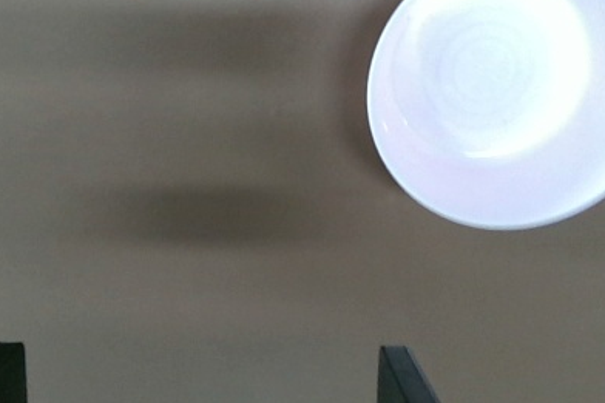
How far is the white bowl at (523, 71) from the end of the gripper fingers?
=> It's 20.8 cm.
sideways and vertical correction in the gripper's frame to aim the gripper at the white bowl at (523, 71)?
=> It's 14.4 cm to the right and 8.0 cm up.
